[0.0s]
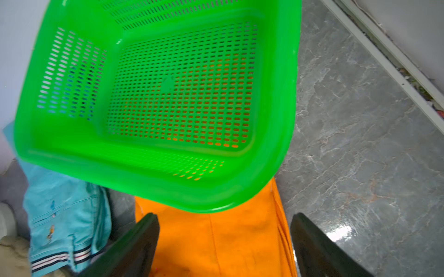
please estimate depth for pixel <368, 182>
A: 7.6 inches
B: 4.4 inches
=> A
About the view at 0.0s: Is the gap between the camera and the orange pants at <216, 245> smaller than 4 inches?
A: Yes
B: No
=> B
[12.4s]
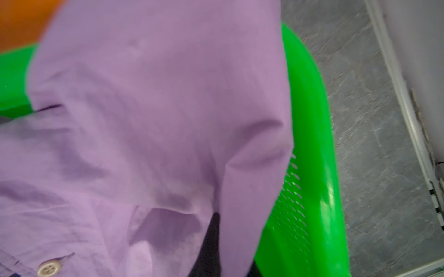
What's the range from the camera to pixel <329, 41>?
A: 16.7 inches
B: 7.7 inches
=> B
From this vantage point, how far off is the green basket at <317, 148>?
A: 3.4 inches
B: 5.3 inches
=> A
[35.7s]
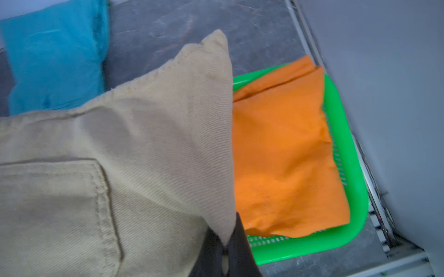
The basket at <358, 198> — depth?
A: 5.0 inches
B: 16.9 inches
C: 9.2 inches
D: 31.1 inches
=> C
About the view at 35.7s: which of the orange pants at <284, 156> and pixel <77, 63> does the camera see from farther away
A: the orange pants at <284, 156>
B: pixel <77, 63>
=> B
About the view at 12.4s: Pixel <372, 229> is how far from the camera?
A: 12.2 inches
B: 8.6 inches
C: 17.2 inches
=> B
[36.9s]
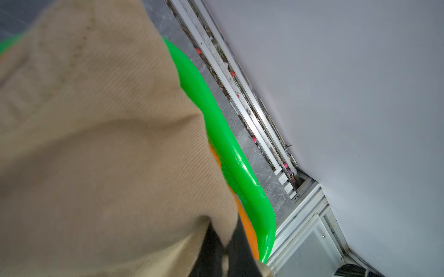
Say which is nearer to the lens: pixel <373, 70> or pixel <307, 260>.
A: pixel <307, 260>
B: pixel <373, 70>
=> B
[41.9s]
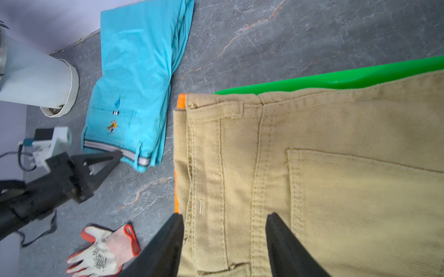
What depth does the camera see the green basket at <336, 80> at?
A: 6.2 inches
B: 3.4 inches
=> A
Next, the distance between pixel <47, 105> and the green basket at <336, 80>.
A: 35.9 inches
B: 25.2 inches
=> B
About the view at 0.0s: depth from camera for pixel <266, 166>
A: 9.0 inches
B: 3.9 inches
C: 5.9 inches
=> B
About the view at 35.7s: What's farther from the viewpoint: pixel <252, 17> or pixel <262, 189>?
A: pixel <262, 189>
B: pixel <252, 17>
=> B
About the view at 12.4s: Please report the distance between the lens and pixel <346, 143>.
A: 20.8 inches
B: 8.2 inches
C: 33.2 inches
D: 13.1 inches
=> B
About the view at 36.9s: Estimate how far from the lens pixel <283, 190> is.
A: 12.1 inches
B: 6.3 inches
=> A
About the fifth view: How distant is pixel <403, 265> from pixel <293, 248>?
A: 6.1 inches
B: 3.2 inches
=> A
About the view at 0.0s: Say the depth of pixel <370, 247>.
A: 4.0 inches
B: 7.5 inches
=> B
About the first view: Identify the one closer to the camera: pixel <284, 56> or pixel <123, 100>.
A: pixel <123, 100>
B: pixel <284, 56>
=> B
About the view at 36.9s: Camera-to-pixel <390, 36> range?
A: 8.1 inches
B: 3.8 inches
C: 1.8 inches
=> B
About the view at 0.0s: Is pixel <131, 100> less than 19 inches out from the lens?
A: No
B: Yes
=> B
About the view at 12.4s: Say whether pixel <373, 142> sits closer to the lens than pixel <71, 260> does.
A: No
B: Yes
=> A
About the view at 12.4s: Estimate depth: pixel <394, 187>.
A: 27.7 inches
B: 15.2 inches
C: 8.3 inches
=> C
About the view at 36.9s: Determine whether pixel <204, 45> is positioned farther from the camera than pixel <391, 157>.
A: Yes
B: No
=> A
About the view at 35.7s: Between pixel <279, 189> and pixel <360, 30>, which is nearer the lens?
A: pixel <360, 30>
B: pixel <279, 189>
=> B
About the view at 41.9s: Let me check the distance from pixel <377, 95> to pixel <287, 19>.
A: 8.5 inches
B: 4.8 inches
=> A
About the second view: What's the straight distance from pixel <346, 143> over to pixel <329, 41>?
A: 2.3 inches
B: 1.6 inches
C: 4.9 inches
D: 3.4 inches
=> C
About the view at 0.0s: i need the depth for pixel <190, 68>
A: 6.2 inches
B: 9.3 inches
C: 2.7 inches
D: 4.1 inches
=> B
